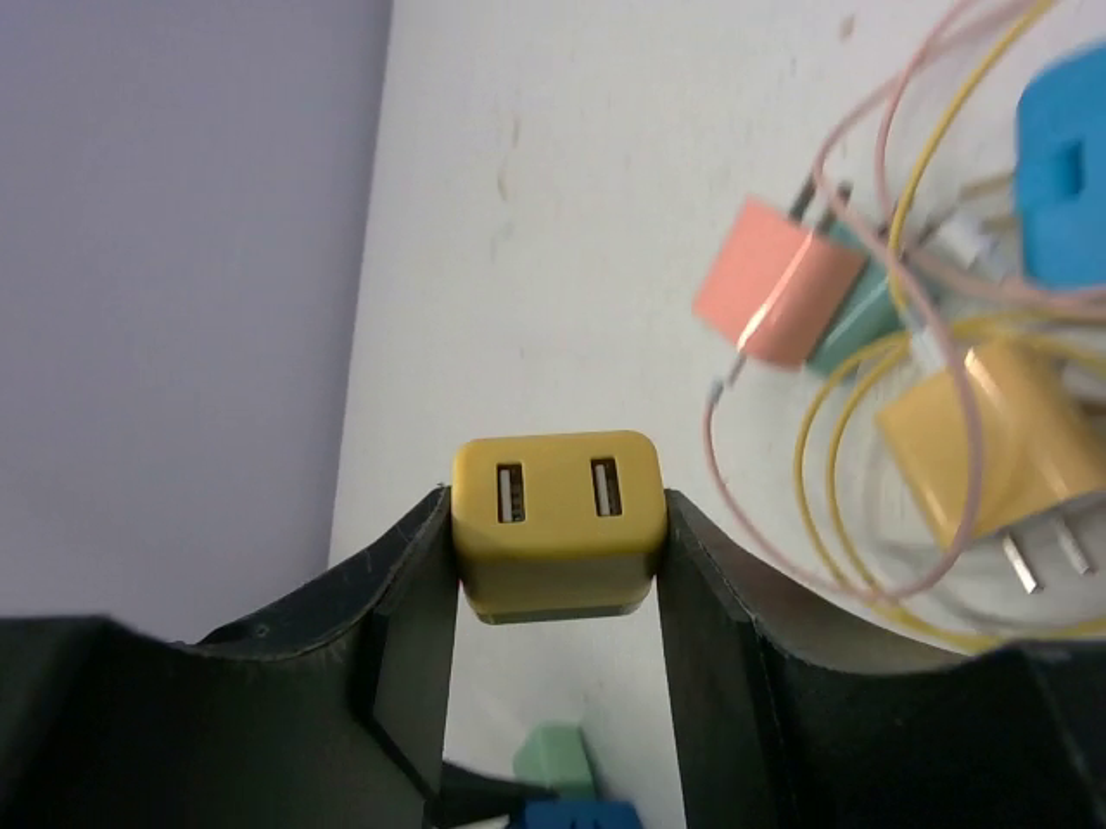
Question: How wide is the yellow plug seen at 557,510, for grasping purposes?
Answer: roughly 3.9 cm

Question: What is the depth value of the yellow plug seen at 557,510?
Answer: roughly 12.3 cm

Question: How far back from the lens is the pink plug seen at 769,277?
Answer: roughly 21.0 cm

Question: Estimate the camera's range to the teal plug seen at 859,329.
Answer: roughly 21.8 cm

